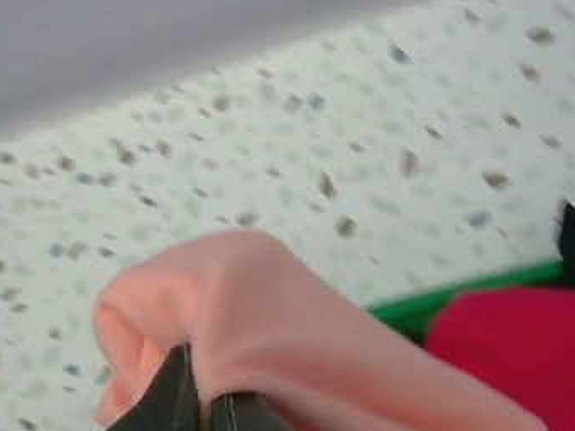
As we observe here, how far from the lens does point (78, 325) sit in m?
0.61

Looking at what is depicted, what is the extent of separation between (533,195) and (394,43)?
20.1 cm

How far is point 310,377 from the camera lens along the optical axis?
124 millimetres

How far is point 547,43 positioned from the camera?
639 mm

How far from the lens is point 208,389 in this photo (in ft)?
0.36

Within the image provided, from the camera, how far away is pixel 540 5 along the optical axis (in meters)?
0.66

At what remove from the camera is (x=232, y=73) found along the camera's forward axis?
696mm

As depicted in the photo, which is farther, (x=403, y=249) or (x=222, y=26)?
(x=222, y=26)

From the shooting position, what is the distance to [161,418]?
9.3cm

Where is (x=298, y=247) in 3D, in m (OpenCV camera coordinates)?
(0.009, 0.029, 0.602)

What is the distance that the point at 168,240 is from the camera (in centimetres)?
63.1

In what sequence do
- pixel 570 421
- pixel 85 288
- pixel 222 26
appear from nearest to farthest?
pixel 570 421 → pixel 85 288 → pixel 222 26

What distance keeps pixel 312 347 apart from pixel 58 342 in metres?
0.54

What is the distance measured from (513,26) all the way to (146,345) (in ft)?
1.95

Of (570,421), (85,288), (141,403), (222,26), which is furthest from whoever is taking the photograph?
(222,26)

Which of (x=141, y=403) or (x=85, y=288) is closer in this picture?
(x=141, y=403)

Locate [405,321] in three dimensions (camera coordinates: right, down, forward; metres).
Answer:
(0.086, 0.080, 0.502)

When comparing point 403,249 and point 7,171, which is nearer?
point 403,249

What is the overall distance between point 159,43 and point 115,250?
0.22 m

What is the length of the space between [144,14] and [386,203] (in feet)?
0.97

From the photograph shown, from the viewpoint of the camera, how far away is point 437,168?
60.9cm

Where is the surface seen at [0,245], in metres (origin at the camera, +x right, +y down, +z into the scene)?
(-0.299, 0.031, 0.666)

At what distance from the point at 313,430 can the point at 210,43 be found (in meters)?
0.63
